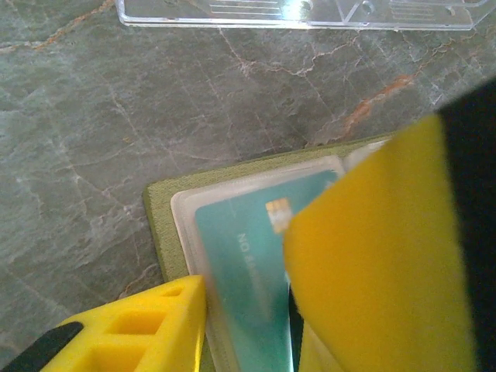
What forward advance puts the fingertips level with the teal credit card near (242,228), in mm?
13 mm
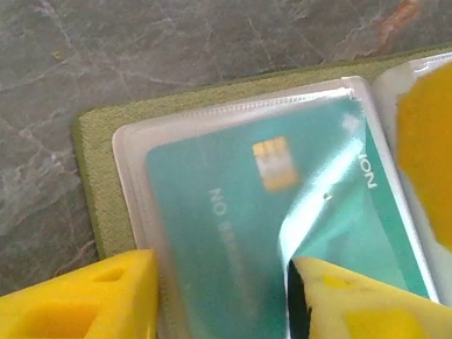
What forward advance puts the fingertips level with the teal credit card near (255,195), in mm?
14 mm
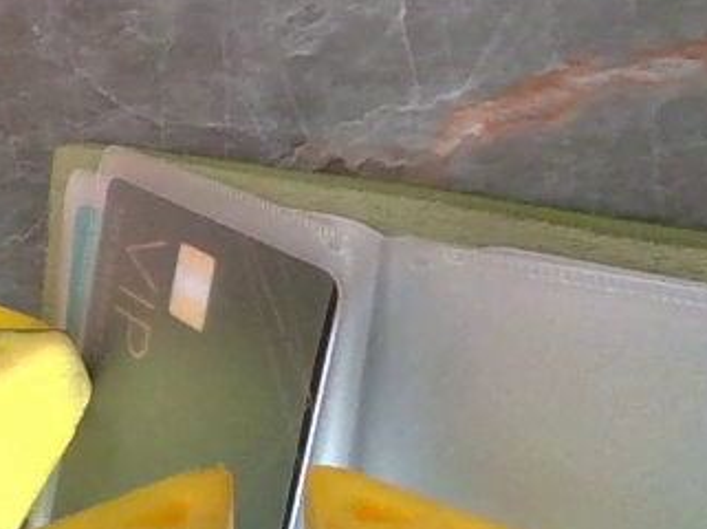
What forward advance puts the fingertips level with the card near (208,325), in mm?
37 mm
